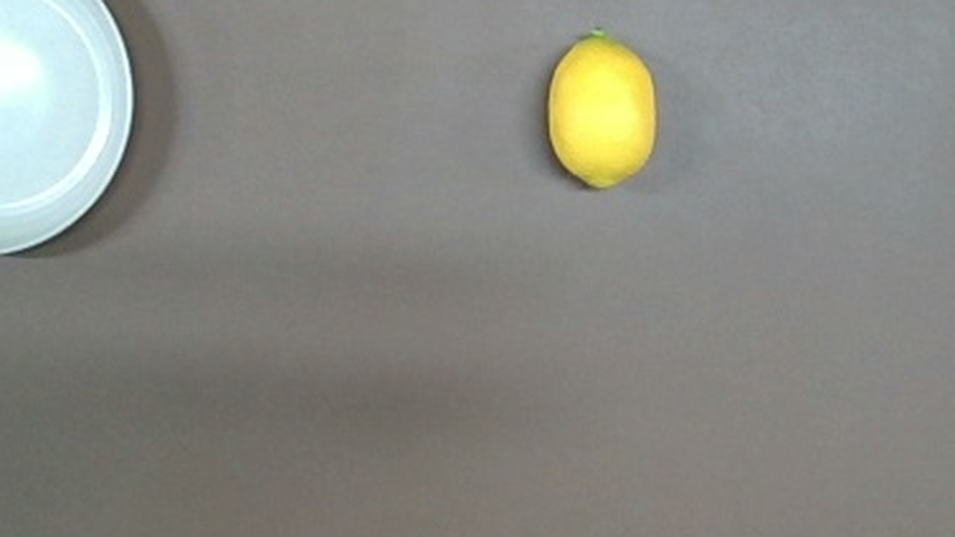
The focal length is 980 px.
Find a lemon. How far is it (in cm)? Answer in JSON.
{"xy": [604, 102], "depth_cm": 55.0}
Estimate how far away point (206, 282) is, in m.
0.616
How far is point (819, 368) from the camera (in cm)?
61.6
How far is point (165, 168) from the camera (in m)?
0.610
